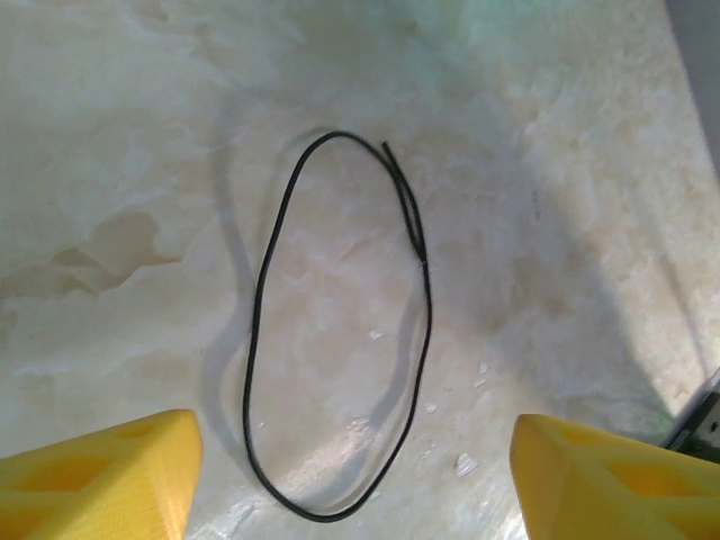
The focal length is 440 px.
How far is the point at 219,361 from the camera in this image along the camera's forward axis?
193mm

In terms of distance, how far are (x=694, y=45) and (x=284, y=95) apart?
0.553 meters

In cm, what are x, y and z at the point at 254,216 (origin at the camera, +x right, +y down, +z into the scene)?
(-4.6, -2.7, 20.9)

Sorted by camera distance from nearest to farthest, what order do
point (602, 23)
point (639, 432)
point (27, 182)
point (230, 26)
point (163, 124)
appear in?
point (27, 182) → point (163, 124) → point (230, 26) → point (639, 432) → point (602, 23)

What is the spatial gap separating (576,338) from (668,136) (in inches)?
10.48

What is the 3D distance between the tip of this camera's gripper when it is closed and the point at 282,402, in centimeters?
11.9

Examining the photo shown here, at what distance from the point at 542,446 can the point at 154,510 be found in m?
0.070

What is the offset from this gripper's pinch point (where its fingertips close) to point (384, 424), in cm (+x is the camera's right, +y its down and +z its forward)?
(1.6, 4.5, 13.8)

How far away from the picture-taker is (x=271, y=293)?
0.687 ft

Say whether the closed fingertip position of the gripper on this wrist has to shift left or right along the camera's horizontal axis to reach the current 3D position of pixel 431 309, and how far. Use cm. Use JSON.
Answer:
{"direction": "right", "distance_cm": 4.4}

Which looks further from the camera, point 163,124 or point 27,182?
point 163,124

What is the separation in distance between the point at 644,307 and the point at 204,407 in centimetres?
36.7

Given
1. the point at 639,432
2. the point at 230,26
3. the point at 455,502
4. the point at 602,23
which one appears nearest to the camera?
the point at 230,26

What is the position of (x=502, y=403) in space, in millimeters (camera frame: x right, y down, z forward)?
(94, 81, 277)

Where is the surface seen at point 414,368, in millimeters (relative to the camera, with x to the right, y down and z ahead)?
(34, 52, 246)

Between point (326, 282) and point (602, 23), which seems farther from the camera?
point (602, 23)

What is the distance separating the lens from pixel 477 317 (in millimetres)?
275

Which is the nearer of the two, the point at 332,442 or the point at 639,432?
the point at 332,442

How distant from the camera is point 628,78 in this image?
411mm

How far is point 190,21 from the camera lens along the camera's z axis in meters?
0.204

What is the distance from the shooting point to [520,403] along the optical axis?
0.936ft

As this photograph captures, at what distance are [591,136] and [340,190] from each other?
25.4cm

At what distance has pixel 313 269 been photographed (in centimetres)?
22.2

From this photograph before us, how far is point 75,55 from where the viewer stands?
178mm

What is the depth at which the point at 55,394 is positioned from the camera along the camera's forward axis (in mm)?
162

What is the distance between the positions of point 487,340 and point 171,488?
0.749ft

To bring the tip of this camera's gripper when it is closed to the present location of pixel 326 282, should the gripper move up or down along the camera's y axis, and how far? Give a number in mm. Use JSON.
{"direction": "up", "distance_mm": 30}
